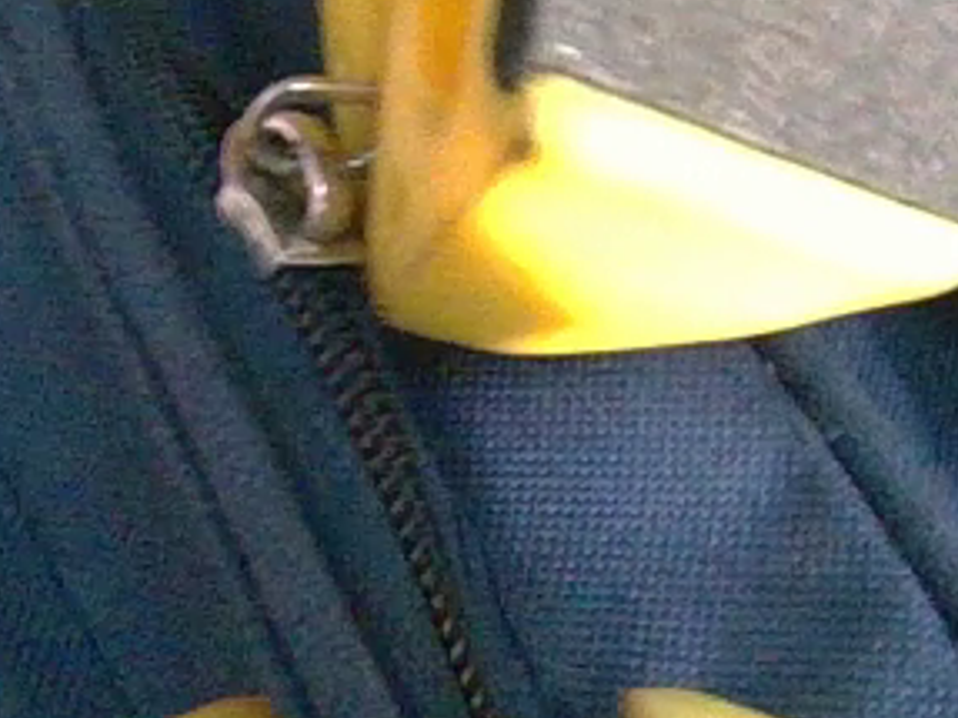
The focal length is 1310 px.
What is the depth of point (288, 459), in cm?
9.3
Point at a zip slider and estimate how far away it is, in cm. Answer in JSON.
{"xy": [292, 185], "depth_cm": 9.1}
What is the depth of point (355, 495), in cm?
9.1
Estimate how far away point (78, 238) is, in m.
0.100
